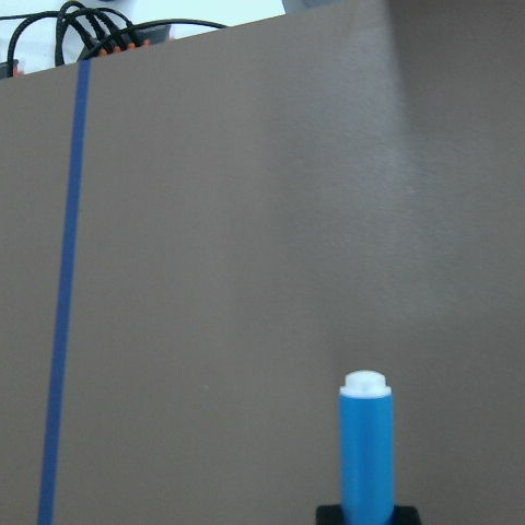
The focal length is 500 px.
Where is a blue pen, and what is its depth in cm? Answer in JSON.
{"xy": [364, 394], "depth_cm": 14.0}
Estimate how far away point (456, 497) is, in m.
0.27
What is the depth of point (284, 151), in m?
0.36
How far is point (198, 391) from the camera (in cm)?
31.8
